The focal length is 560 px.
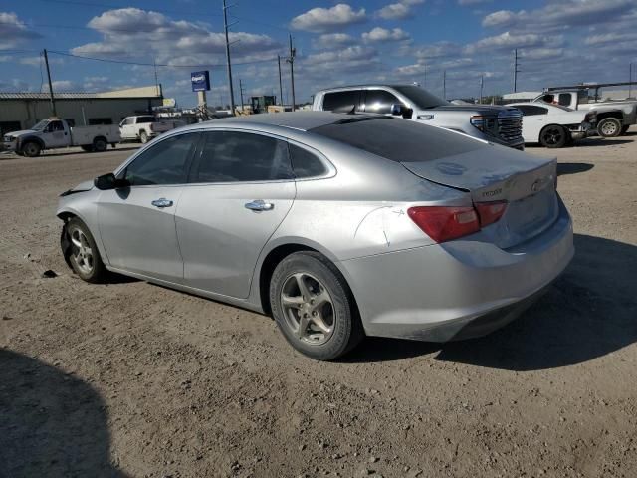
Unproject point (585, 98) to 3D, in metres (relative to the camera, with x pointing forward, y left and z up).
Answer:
(21.48, -10.24, 5.40)

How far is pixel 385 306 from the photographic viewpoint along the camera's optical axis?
3199 mm

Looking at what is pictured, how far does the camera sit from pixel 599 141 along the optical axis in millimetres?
19016

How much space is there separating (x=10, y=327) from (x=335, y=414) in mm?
2978

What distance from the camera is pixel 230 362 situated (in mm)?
3758

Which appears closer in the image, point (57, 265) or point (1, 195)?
point (57, 265)

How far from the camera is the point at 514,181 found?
3.36m

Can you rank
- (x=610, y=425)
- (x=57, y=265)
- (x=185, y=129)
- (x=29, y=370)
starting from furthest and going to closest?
(x=57, y=265) → (x=185, y=129) → (x=29, y=370) → (x=610, y=425)

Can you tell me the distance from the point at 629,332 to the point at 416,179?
6.41 ft

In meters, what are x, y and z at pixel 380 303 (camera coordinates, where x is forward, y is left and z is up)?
(3.21, -0.36, -0.37)

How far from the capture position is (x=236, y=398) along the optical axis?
10.8 ft

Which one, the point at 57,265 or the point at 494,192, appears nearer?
the point at 494,192

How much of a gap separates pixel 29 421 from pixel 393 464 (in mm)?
2024

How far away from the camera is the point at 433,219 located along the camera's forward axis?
300 centimetres

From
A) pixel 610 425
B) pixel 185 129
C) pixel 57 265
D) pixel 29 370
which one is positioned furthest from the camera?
pixel 57 265

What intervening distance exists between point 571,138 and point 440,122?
827 centimetres

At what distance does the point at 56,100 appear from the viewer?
55.6m

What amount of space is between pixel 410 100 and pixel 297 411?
29.9 feet

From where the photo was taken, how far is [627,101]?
20.7 m

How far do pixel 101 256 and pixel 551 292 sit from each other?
402 cm

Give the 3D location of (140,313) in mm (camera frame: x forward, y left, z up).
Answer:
(4727, 1498, -625)

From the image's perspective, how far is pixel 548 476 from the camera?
2.51m
